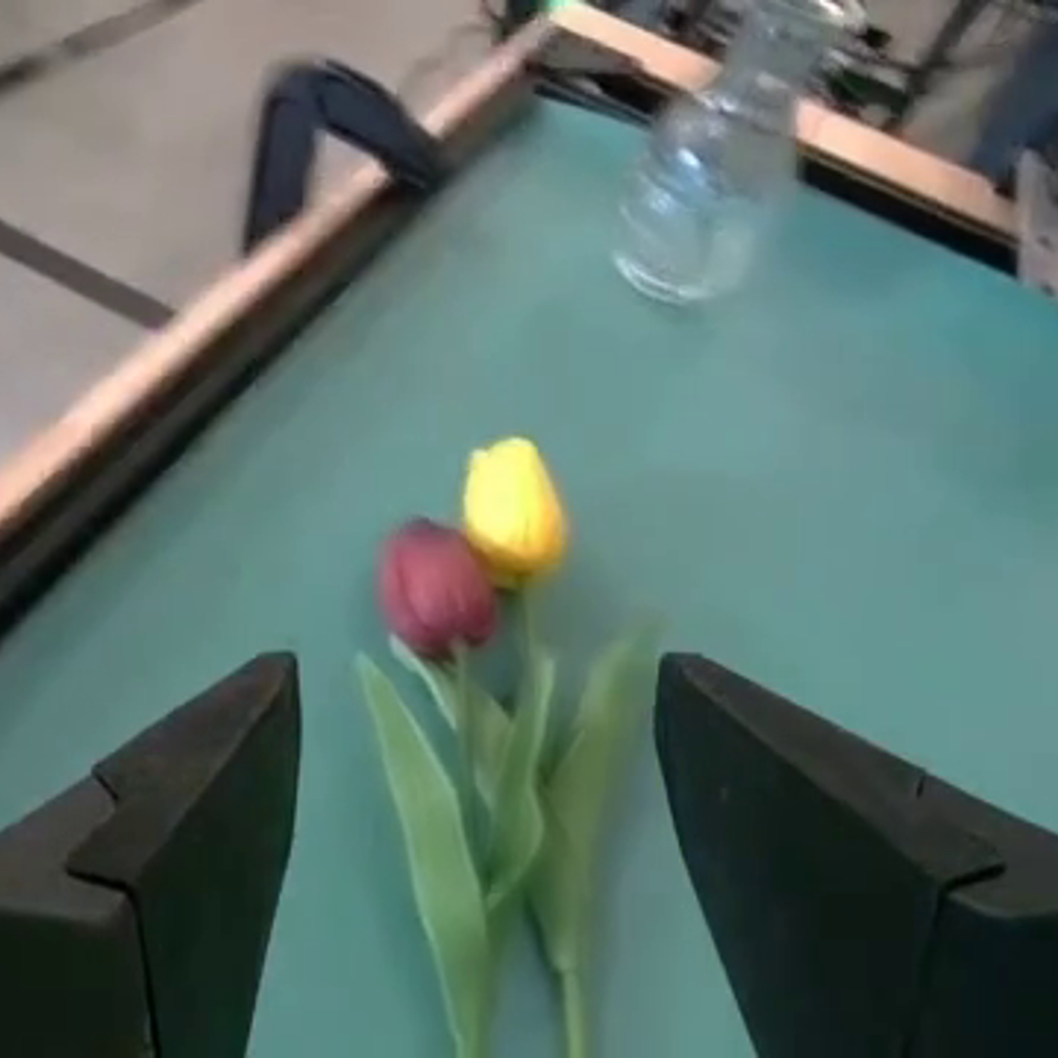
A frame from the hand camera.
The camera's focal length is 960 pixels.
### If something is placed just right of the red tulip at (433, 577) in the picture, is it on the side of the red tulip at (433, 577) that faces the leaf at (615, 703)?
yes

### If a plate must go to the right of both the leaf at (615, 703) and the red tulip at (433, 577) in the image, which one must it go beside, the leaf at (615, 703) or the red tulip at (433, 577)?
the leaf

